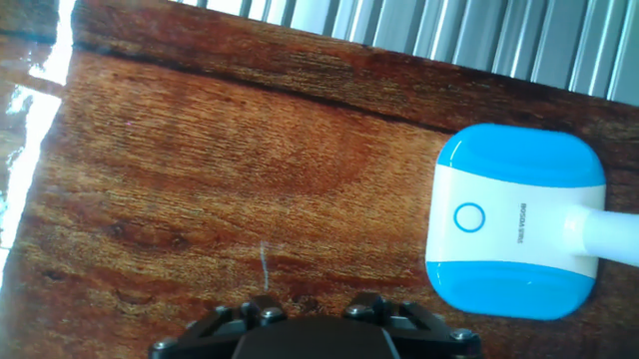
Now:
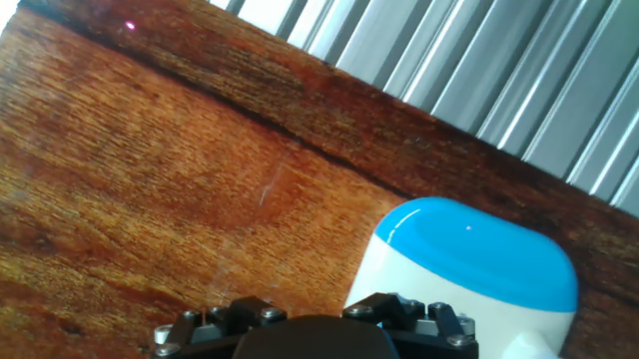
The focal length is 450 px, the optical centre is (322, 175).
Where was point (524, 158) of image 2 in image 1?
[532, 80]
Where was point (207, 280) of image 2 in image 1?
[315, 238]
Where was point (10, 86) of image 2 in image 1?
[128, 122]
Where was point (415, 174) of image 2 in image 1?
[454, 113]
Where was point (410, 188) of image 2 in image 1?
[454, 125]
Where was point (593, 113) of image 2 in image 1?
[572, 35]
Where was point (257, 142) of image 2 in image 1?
[327, 119]
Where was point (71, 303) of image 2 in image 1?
[210, 285]
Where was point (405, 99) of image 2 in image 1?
[432, 57]
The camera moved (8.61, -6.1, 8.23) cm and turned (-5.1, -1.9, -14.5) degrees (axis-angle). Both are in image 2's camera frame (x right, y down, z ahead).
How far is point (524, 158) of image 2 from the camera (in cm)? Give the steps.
Same point in image 1: (532, 80)
Lens distortion: small
With the camera's turn undone = (532, 80) rotated by (5.1, 1.9, 14.5) degrees = (577, 96)
Disparity in y = 96 - 158 = -62 px
Pixels from centre = 96 - 175 = -79 px
Depth = (focal length * move down - pixels from centre * move ahead) / disparity = (450 * (-6.1) - (-79) * 8.23) / (-62) = (-2745 - (-650.17)) / (-62) = -2094.83 / (-62) = 33.8 cm
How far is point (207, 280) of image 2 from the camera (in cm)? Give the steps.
Same point in image 1: (315, 238)
Lens distortion: small
With the camera's turn undone = (315, 238) rotated by (5.1, 1.9, 14.5) degrees = (319, 196)
Disparity in x = 319 - 207 = 112 px
Pixels from centre = 319 - 322 = -3 px
Depth = (focal length * move right - pixels from centre * move ahead) / disparity = (450 * 8.61 - (-3) * 8.23) / 112 = (3874.5 - (-24.69)) / 112 = 3899.19 / 112 = 34.8 cm
